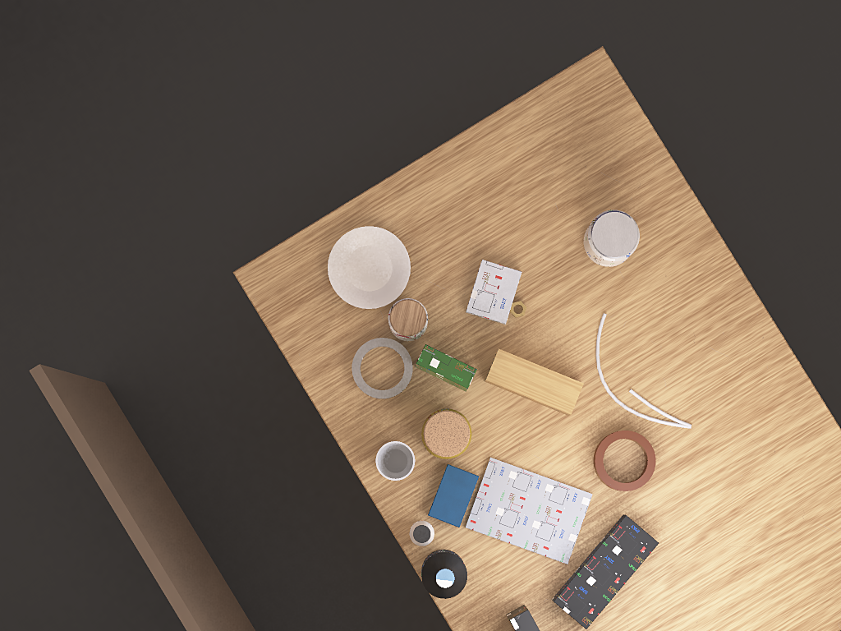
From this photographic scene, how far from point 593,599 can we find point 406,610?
0.798 m

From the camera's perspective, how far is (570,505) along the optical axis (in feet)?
15.311

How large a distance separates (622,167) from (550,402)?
0.436m

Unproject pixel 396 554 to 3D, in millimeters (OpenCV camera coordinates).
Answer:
(-47, 468, 5331)

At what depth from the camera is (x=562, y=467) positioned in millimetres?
4681

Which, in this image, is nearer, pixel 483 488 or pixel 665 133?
pixel 483 488

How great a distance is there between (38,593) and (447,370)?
1220 mm

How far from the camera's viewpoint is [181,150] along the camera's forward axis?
17.639ft

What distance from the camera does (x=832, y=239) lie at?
5.368m

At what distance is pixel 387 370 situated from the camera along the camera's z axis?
469.0 cm

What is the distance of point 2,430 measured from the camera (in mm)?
5344

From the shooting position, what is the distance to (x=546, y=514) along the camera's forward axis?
4.666 metres

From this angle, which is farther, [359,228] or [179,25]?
[179,25]

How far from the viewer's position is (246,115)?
5380 mm

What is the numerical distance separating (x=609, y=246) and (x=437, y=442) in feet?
1.434

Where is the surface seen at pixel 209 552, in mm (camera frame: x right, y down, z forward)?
(-414, 464, 5331)
